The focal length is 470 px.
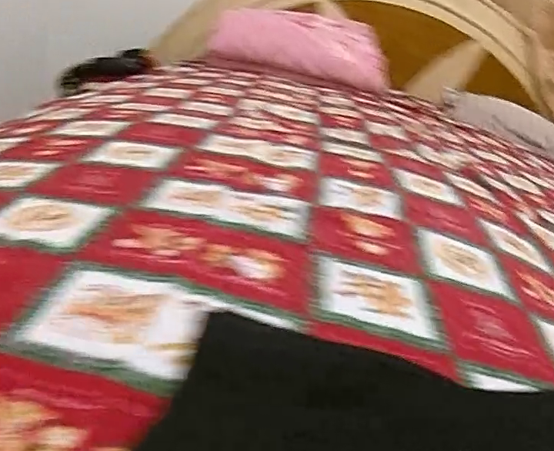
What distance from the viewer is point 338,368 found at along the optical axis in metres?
0.201

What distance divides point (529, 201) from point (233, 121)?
1.671 feet

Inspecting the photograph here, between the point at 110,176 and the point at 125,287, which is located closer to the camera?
the point at 125,287

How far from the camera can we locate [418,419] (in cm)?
19.1

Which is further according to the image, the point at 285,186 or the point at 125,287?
the point at 285,186

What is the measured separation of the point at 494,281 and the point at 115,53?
1.900 metres

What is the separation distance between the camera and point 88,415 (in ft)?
0.591

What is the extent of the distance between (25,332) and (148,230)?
0.466 ft

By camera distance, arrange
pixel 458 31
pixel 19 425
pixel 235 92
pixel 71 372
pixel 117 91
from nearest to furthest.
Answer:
1. pixel 19 425
2. pixel 71 372
3. pixel 117 91
4. pixel 235 92
5. pixel 458 31

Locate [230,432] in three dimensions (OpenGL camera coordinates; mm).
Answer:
(-16, -76, -162)

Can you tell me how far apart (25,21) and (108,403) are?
6.393 ft

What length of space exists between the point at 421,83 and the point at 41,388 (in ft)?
6.088

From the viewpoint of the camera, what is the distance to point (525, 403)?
21.2cm

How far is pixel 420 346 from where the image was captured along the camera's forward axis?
0.276 m

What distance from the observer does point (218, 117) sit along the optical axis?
0.761 m

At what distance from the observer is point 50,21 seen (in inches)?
70.71

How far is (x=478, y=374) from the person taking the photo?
0.263m

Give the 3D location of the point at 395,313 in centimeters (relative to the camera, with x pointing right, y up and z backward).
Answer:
(8.0, -5.6, -30.6)

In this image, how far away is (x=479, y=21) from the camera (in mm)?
1660

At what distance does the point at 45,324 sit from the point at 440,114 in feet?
4.923

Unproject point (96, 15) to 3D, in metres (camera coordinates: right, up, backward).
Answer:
(-0.725, 0.959, -1.818)

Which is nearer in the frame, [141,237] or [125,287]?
[125,287]

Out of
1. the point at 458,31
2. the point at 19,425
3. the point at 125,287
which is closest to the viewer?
the point at 19,425
